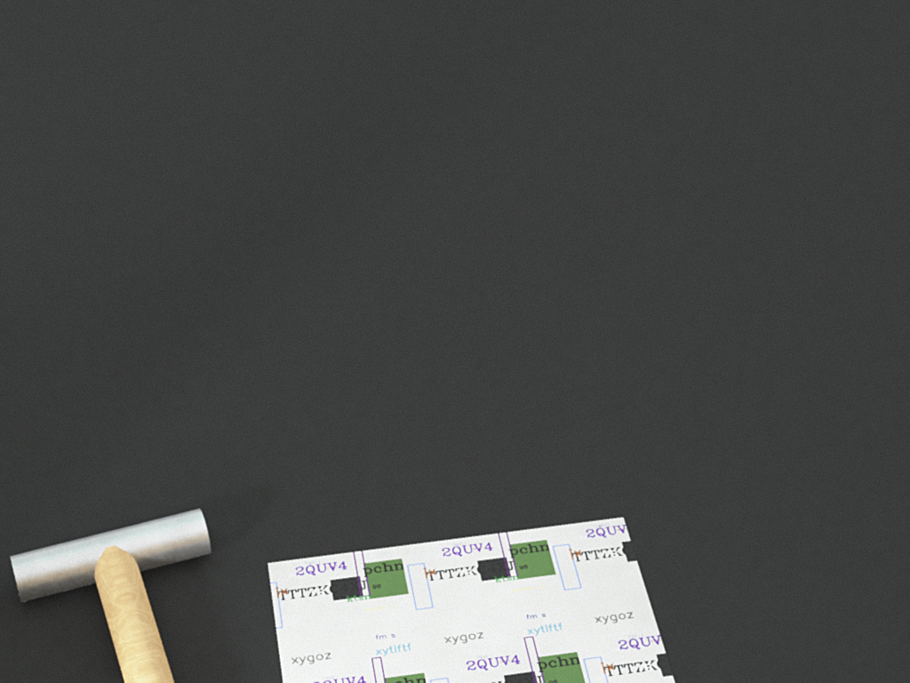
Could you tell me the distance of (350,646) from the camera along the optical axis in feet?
3.691

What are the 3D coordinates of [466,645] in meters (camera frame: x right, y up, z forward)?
(0.007, -0.168, 1.125)

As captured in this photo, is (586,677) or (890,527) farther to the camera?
(890,527)

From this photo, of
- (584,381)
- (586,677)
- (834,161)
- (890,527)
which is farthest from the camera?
(834,161)

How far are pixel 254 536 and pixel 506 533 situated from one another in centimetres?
14.7

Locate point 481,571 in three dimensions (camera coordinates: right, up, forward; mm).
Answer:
(15, -132, 1166)

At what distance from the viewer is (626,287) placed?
4.443 feet

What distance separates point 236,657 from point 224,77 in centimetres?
56.9

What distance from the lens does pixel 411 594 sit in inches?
45.41

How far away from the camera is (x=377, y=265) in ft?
4.510

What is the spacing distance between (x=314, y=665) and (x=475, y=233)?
391 mm

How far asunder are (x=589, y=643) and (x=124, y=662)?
254 mm

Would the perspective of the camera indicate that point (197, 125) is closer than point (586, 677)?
No

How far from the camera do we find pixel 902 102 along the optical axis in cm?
151.1

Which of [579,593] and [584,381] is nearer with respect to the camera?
[579,593]

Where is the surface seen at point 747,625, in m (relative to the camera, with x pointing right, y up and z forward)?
(0.164, -0.159, 1.134)

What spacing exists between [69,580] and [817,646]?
419 millimetres

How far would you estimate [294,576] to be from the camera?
1.164 m

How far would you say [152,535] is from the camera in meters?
1.155

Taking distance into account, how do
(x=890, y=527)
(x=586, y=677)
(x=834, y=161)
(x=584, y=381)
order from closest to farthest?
(x=586, y=677), (x=890, y=527), (x=584, y=381), (x=834, y=161)

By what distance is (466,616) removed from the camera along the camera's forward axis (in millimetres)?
1140

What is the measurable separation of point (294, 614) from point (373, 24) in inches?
23.99

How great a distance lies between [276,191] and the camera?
143.8 cm
